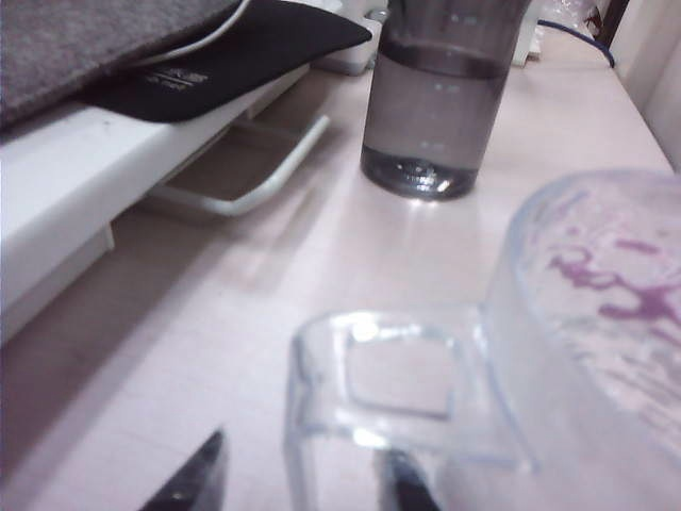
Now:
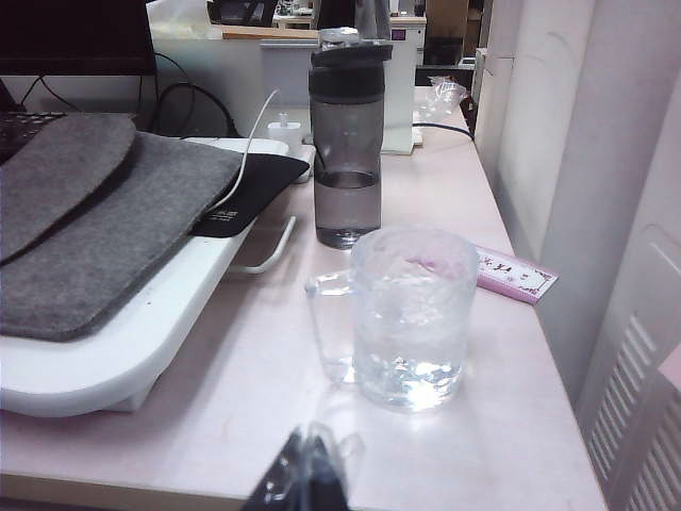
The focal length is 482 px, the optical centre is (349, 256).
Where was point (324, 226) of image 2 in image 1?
[377, 147]
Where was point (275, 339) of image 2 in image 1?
[222, 383]
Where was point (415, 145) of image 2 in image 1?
[530, 55]
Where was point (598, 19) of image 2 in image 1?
out of view
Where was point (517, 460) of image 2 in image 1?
out of view
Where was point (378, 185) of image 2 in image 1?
[499, 85]
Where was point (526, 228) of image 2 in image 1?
out of view
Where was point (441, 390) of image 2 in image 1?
out of view
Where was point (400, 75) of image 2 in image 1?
out of view
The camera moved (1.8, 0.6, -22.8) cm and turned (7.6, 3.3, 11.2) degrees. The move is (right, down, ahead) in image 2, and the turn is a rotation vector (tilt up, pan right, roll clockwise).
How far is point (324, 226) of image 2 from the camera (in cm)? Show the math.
Match in image 1: (377, 147)
Lens distortion: small
Without the rotation = (377, 147) rotated by (-7.6, -3.3, -11.2) degrees = (334, 212)
Parallax in y = 212 - 226 = -14 px
Pixels from centre = 212 - 256 = -44 px
Depth = (focal length × move down - pixels from centre × move ahead) / parallax = (482 × 0.6 - (-44) × (-22.8)) / (-14) = (289.2 - 1003.2) / (-14) = -714 / (-14) = 51.0 cm
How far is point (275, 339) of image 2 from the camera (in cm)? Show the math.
Match in image 1: (222, 383)
Lens distortion: small
Without the rotation = (222, 383) rotated by (-7.6, -3.3, -11.2) degrees = (220, 484)
Parallax in y = 484 - 339 = 145 px
Pixels from centre = 484 - 256 = 228 px
Depth = (focal length × move down - pixels from centre × move ahead) / parallax = (482 × 0.6 - 228 × (-22.8)) / 145 = (289.2 - (-5198.4)) / 145 = 5487.6 / 145 = 37.8 cm
